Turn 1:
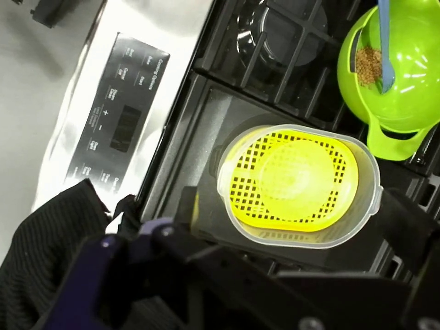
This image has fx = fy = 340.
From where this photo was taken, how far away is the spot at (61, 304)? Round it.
8 centimeters
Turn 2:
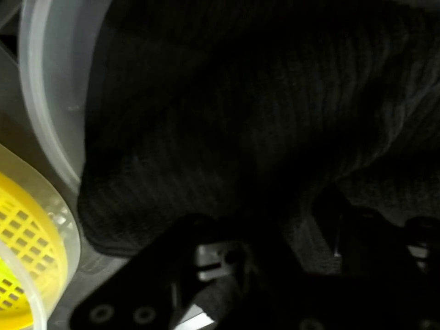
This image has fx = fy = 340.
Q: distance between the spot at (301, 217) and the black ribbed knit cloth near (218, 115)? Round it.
6 centimeters
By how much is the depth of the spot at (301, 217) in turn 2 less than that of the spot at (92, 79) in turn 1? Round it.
32 centimeters
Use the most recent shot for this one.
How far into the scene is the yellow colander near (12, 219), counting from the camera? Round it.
20 centimeters
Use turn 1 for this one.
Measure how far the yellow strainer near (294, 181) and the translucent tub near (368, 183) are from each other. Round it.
13 centimeters
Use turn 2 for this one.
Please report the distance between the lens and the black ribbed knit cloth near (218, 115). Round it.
14 centimeters
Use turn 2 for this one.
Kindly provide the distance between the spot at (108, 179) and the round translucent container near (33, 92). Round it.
5 centimeters
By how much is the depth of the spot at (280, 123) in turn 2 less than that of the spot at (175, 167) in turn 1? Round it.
35 centimeters
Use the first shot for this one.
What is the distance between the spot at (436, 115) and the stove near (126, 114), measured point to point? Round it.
45 centimeters
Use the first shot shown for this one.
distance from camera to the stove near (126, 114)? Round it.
49 centimeters
